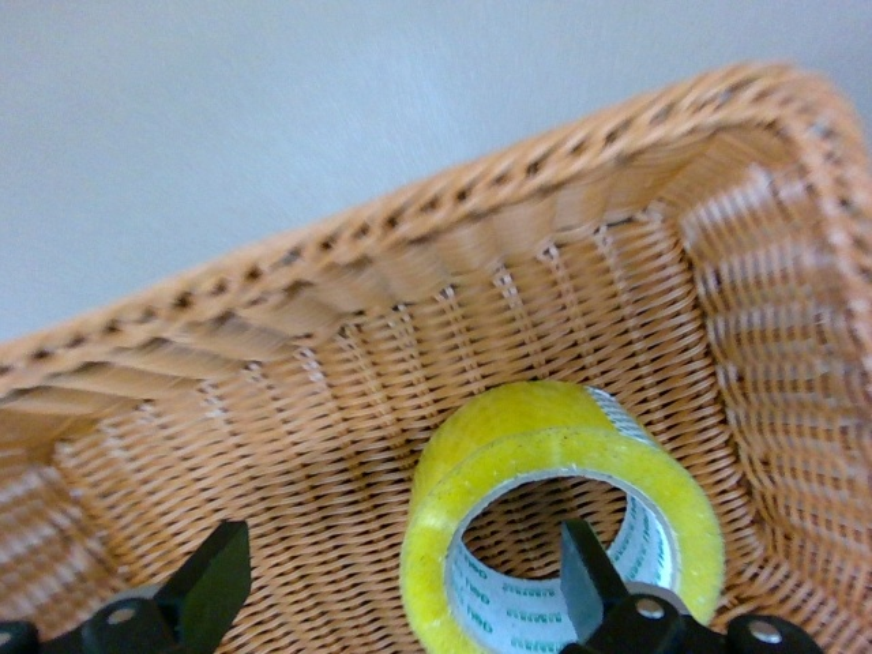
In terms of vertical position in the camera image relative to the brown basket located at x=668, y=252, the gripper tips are further down.
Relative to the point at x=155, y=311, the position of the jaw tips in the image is lower.
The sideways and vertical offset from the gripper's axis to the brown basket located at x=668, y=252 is 101 mm to the right and 90 mm up.
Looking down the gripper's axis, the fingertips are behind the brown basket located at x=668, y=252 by 54 mm.
